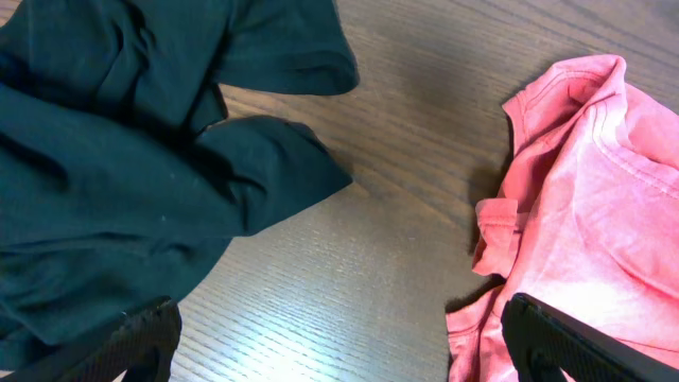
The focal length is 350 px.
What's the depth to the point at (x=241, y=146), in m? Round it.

0.27 m

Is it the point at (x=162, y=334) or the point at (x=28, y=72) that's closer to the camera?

The point at (x=162, y=334)

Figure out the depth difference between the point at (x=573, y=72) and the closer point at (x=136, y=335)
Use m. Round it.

0.21 m

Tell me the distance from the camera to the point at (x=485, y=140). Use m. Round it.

0.29 m

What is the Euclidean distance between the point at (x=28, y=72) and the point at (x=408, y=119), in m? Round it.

0.32 m

